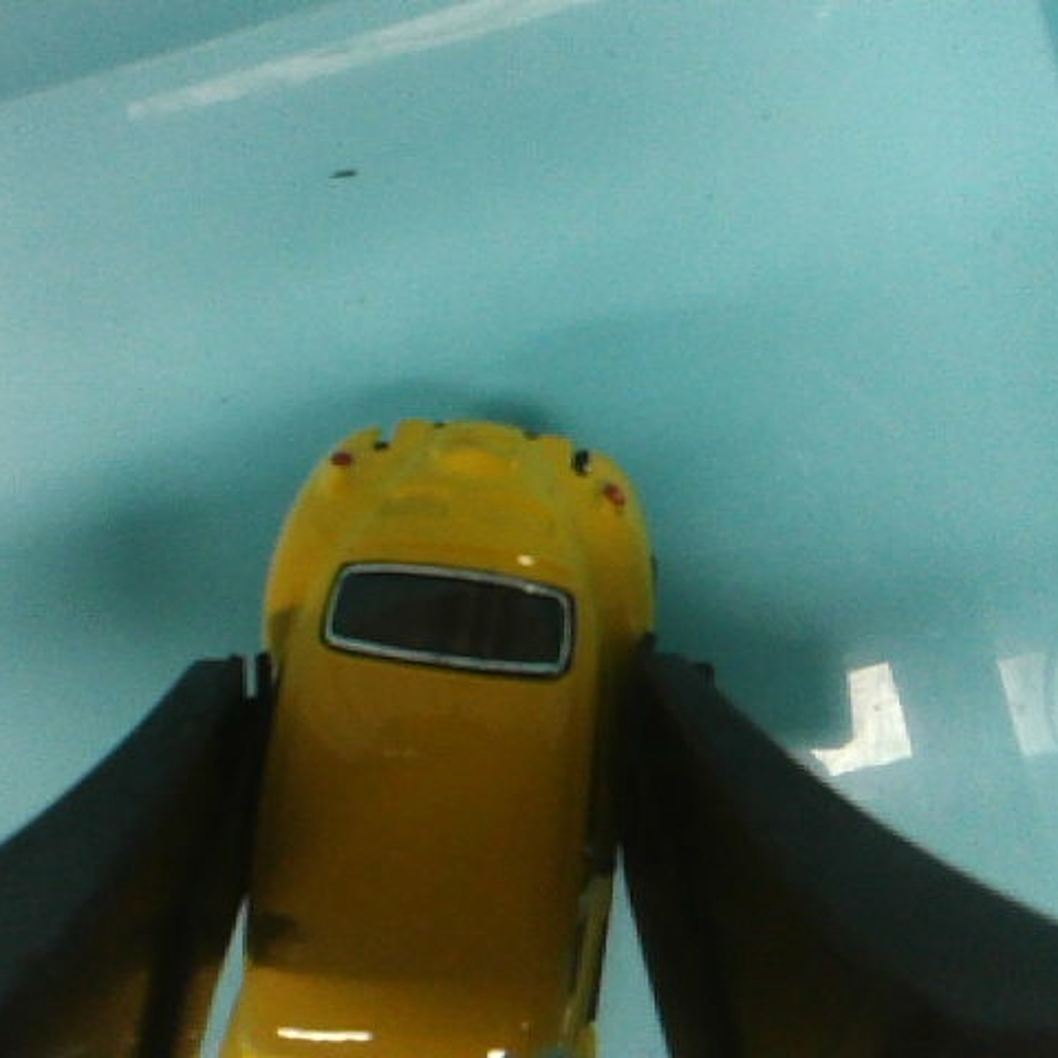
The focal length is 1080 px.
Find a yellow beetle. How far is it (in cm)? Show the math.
Pixel: (461, 611)
Edge pixels: (271, 732), (607, 763)
Apparent span = sqrt((607 - 271)^2 + (763 - 732)^2) = 337 px
Real span: about 3.5 cm
Distance = focal length * real span / apparent span = 1080 * 3.5 / 337 = 11.2 cm
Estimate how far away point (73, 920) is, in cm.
6.9
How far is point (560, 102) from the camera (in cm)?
16.8
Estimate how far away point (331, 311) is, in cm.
17.1
